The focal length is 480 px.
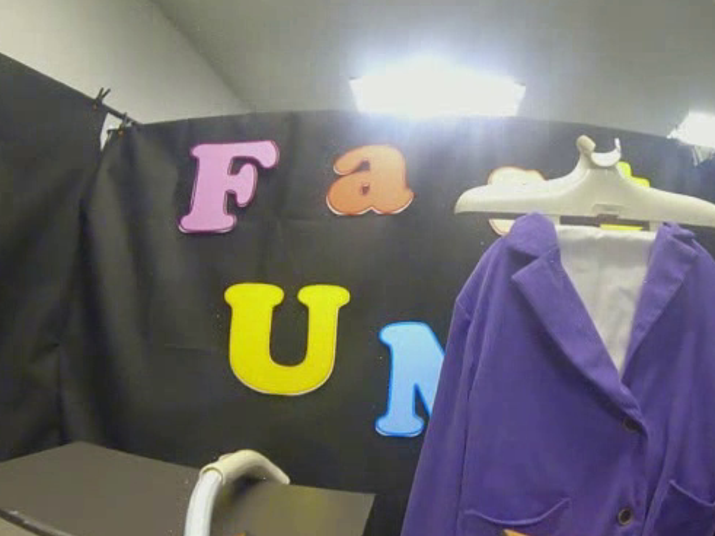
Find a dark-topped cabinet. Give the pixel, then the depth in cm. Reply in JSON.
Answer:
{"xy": [131, 523], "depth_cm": 41.3}

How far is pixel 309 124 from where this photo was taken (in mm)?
1324

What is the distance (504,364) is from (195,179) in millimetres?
1099

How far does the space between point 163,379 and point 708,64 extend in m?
3.078

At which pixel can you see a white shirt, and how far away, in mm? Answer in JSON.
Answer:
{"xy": [613, 284], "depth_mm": 504}

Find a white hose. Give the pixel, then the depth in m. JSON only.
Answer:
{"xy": [198, 519], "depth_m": 0.389}

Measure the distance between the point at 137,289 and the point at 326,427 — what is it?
0.660 m

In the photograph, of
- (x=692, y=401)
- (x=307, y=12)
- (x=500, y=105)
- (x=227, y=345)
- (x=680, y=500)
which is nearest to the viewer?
(x=680, y=500)

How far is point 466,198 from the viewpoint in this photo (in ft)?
2.003

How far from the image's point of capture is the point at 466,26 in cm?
211.9

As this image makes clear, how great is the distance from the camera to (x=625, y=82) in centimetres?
229.7

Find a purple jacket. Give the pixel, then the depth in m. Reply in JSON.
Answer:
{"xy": [580, 436], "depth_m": 0.449}

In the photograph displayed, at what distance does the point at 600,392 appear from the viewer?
451 mm

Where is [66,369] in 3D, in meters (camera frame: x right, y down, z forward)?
(-0.807, 0.285, 1.113)

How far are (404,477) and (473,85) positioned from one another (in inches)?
97.42

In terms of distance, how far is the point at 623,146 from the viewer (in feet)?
3.988

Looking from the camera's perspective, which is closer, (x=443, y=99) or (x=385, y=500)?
(x=385, y=500)

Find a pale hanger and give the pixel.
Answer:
(594, 192)

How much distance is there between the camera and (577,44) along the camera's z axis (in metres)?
2.092

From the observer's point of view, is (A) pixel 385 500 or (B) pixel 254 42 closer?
(A) pixel 385 500

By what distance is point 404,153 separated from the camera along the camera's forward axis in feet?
4.128

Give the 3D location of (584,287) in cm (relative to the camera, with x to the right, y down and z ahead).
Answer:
(26.3, 1.9, 51.2)
